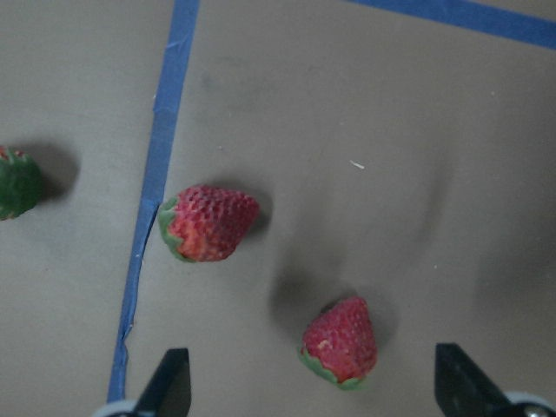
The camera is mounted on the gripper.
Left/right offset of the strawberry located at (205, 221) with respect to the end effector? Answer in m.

left: 0.040

